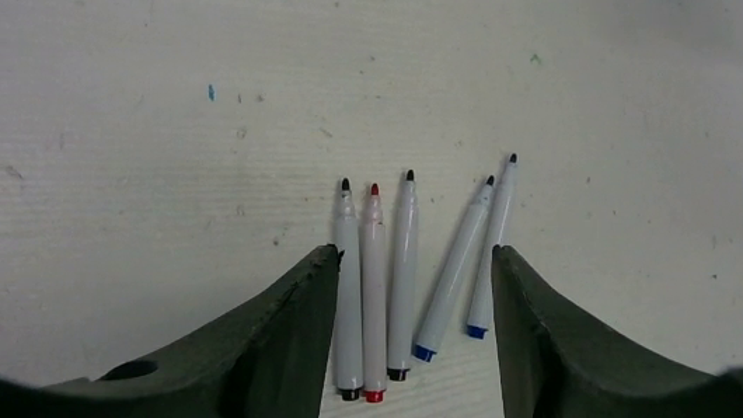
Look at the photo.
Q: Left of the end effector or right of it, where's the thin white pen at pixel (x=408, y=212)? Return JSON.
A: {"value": "left"}
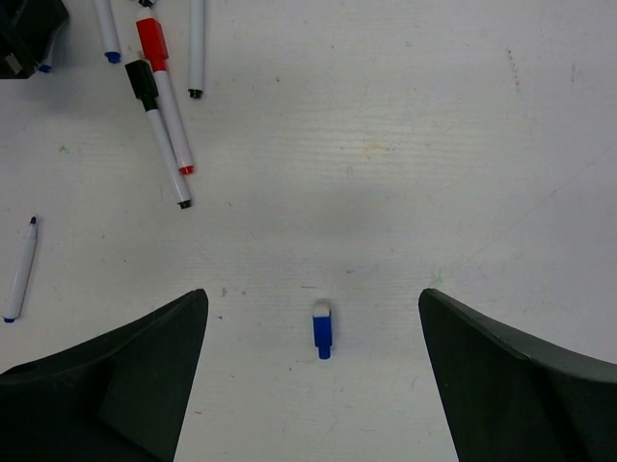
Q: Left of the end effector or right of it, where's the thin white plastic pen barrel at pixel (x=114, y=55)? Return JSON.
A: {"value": "left"}
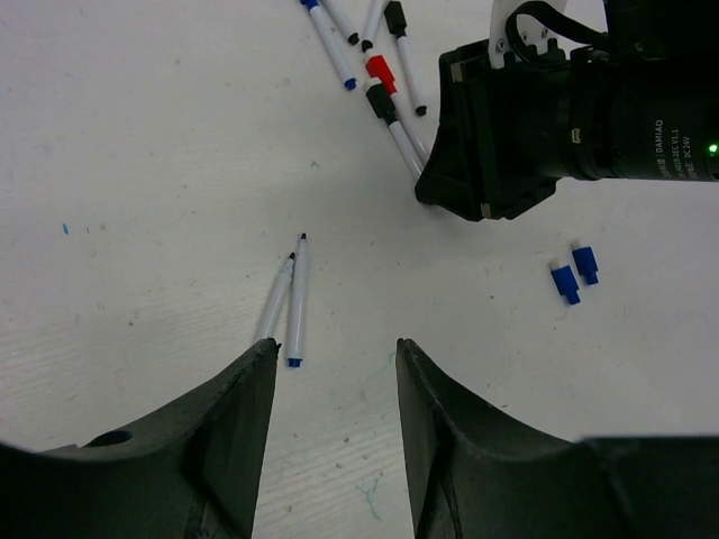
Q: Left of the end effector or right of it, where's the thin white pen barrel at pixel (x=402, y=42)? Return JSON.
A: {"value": "right"}
